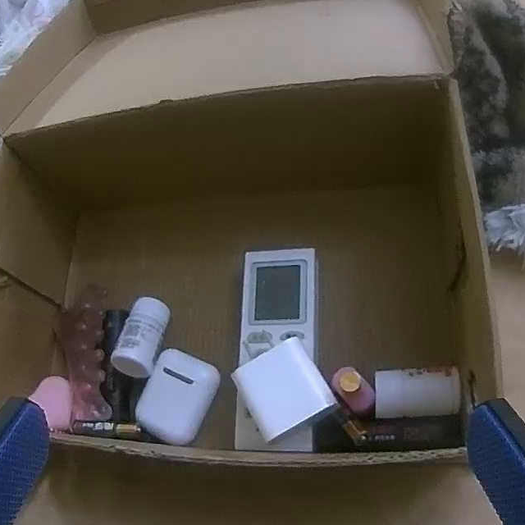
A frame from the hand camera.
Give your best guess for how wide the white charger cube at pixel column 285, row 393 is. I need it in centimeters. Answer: 4.1 cm
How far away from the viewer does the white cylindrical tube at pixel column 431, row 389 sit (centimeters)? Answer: 25.1 cm
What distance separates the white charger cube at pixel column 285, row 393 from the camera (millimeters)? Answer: 246 mm
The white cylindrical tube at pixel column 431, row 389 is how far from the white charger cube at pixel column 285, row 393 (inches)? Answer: 3.1 in
